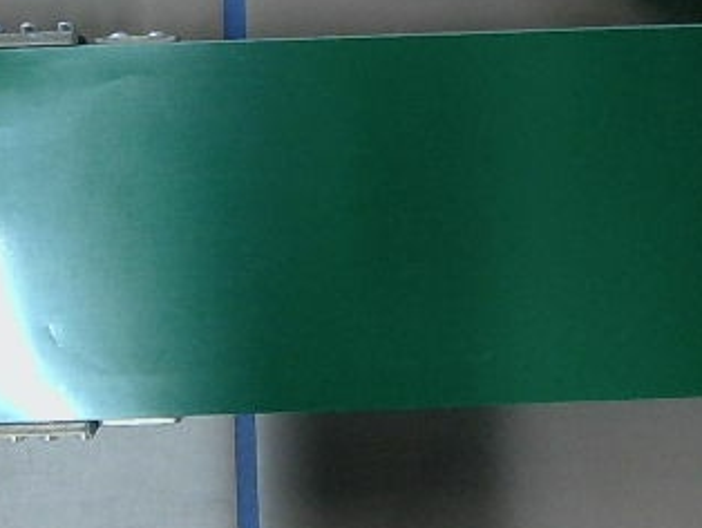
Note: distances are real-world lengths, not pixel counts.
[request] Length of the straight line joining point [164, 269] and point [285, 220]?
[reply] 2.1 in
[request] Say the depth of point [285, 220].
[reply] 16.2 in
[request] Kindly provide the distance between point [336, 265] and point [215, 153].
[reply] 2.6 in
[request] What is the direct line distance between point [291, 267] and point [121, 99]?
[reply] 3.7 in
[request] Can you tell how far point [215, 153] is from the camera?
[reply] 16.0 in
